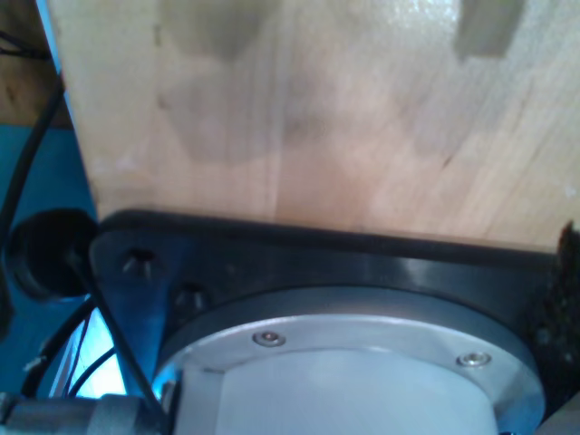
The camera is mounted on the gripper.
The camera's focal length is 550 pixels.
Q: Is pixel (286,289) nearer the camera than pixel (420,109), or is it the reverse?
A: Pixel (420,109)
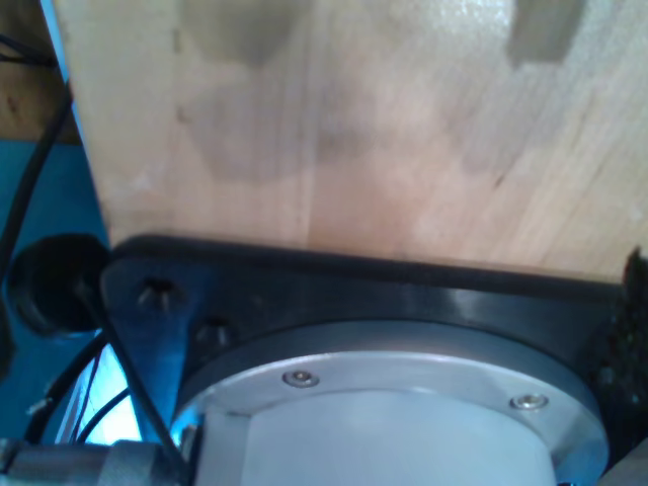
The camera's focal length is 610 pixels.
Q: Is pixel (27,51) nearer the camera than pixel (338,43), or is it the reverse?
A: Pixel (338,43)
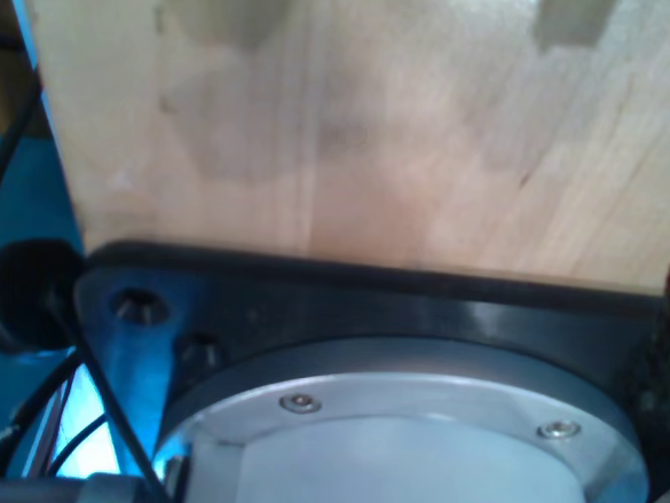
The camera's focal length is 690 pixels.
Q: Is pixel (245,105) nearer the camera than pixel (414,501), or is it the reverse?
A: Pixel (245,105)
